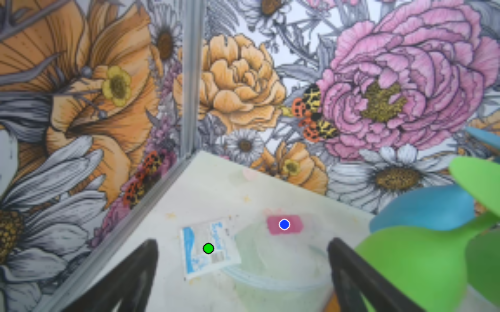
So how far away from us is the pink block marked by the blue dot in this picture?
17.2 inches
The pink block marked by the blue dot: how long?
3.6 inches
